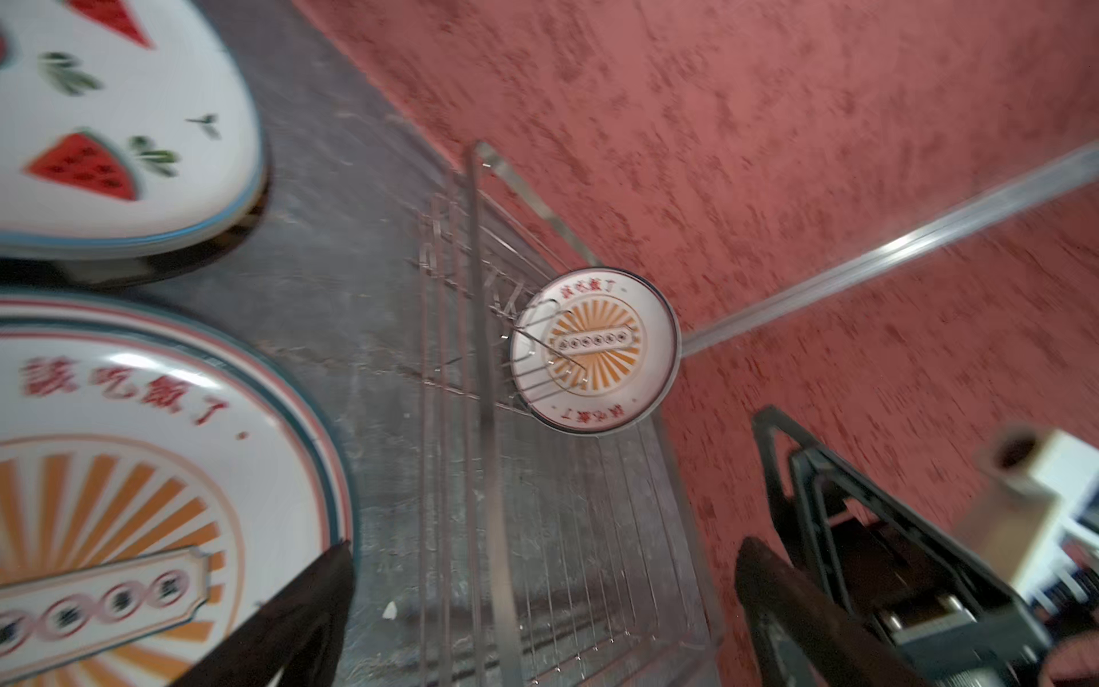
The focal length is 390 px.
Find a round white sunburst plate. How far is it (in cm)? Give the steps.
Location: (597, 330)
Edge pixels: (512, 371), (678, 329)
Size in pixels = sqrt((678 - 512)^2 + (371 - 329)^2) = 171 px
Physical size: about 17.6 cm
Distance from the camera = focal length * physical size / size in pixels = 390 * 17.6 / 171 = 40.1 cm
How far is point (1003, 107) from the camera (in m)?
0.541
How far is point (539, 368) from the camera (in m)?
0.417
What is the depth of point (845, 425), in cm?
69.0
